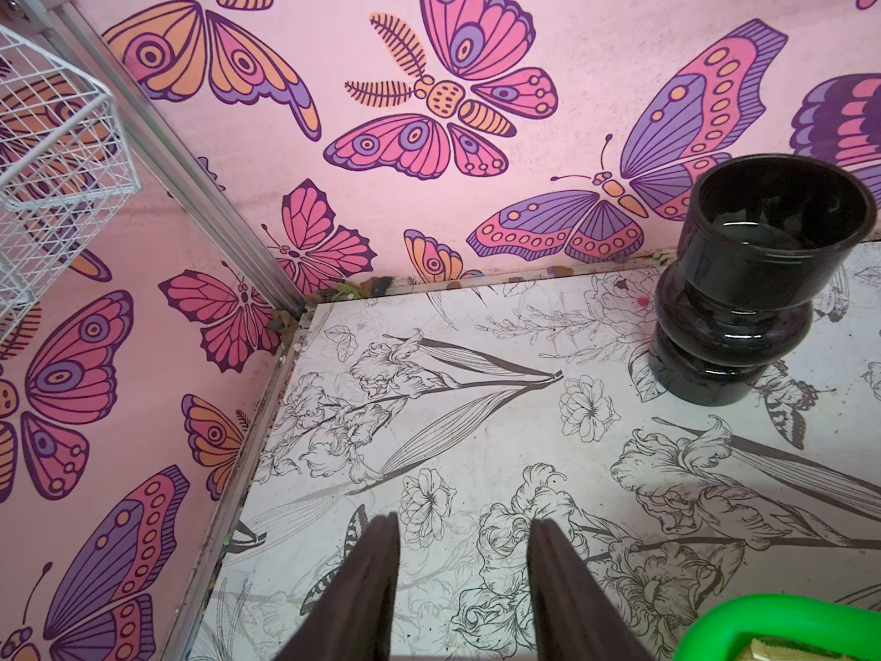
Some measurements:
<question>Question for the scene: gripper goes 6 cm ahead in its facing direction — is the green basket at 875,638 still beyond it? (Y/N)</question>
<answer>N</answer>
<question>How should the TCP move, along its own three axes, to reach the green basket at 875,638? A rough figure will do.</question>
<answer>It's 19 cm to the right, 11 cm down and 3 cm forward in the gripper's frame.</answer>
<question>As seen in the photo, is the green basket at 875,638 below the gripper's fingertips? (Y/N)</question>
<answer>Y.</answer>
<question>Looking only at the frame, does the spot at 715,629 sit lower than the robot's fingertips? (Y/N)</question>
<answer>Y.</answer>
